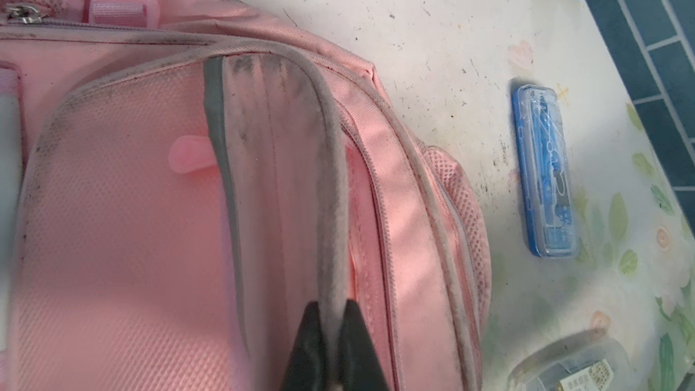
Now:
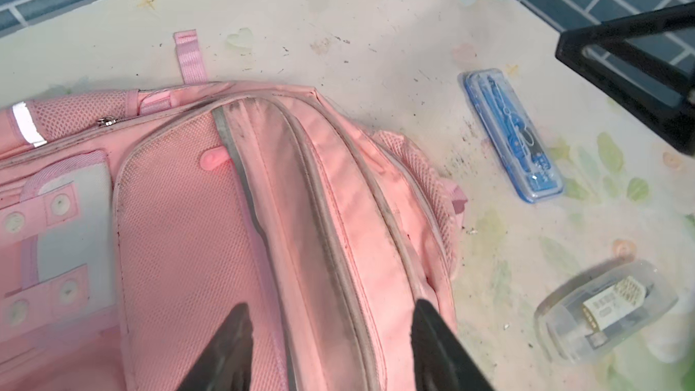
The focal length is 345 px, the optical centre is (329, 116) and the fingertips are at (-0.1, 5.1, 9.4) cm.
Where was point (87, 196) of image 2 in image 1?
out of view
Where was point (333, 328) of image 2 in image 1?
out of view
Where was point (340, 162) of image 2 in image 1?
[407, 219]
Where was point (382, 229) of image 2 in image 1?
[450, 345]
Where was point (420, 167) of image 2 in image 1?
[468, 213]
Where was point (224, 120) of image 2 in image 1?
[221, 86]
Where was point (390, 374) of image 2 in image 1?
out of view
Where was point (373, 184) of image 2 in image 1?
[450, 269]
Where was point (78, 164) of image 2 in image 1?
out of view
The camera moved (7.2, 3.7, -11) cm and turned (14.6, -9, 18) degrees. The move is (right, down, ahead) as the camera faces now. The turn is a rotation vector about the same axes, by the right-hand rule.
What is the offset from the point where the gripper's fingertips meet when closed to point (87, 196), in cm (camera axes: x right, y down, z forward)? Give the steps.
Same point in image 1: out of view, so can't triangulate
Depth: about 26.2 cm
Right of the camera: about -18.3 cm
Down from the camera: about 5.6 cm
Offset = (right, down, depth) - fingertips = (-18.3, 5.6, 26.2) - (-0.1, 5.1, 9.4) = (-18.2, 0.5, 16.8) cm
Would the fingertips close on that exact spot? no
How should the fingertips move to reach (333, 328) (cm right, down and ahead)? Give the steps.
Same point in image 1: out of view, so can't triangulate
Depth: about 19.6 cm
Right of the camera: about 0.3 cm
Down from the camera: about 11.2 cm
Offset = (right, down, depth) - fingertips = (0.3, 11.2, 19.6) - (-0.1, 5.1, 9.4) = (0.4, 6.1, 10.2) cm
Would the fingertips close on that exact spot? no
